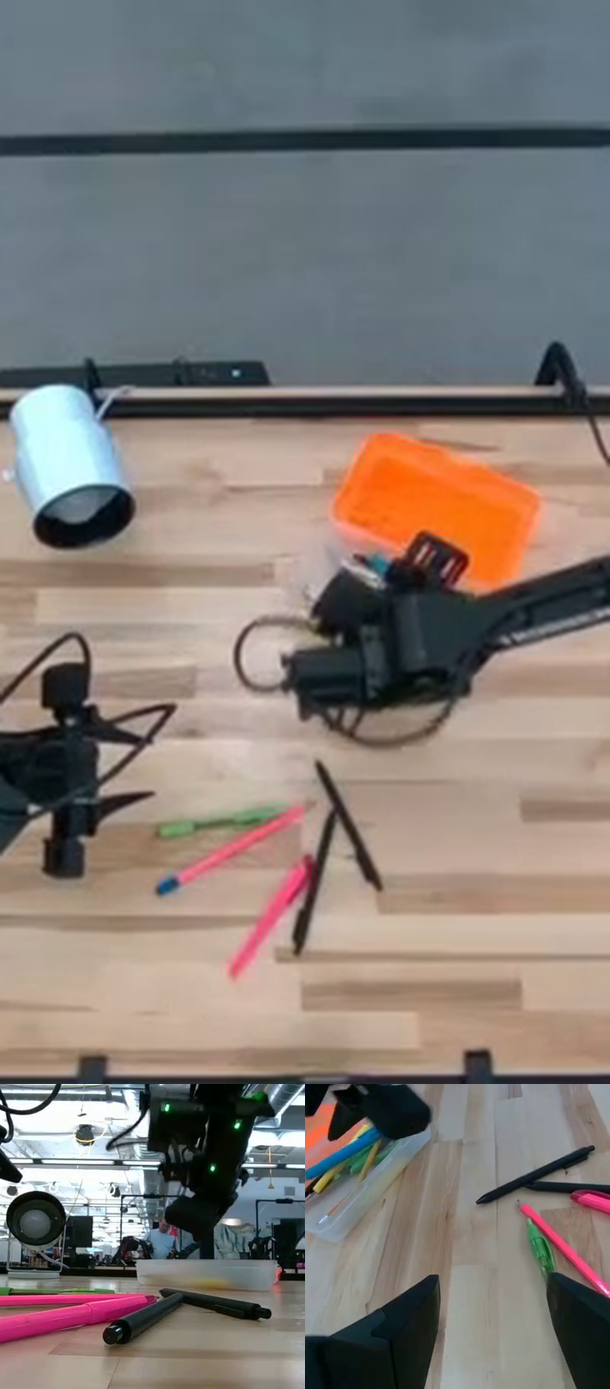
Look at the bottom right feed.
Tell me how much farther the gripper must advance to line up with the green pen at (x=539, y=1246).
0.130m
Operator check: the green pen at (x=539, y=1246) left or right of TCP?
right
